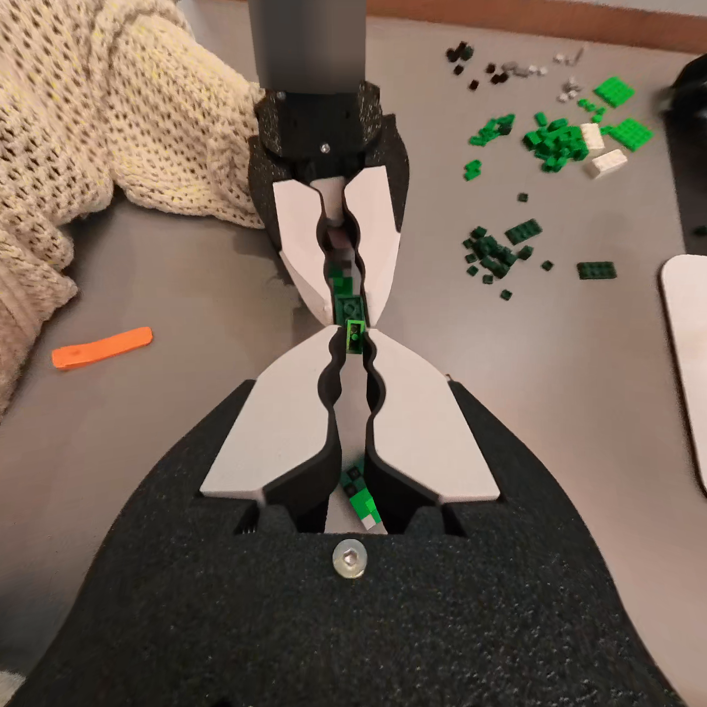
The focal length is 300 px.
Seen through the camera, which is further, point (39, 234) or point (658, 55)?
point (658, 55)

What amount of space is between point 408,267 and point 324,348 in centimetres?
19.2

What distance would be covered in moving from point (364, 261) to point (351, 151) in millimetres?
65

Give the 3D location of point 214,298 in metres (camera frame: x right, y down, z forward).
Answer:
(-0.123, -0.049, 0.262)

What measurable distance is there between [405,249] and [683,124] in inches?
13.80

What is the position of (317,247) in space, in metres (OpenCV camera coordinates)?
(-0.021, -0.060, 0.169)

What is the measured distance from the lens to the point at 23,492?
219 mm

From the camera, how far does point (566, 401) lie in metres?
0.246

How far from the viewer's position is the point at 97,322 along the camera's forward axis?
0.831ft

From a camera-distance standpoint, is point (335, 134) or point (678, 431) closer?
point (335, 134)

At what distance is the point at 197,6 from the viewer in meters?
0.351

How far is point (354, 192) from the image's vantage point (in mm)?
171

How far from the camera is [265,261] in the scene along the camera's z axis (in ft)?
0.893

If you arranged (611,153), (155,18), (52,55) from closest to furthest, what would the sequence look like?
(52,55) → (155,18) → (611,153)

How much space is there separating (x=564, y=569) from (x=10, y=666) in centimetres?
34.0

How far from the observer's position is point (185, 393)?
0.790 ft

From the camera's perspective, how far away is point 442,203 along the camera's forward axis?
292mm
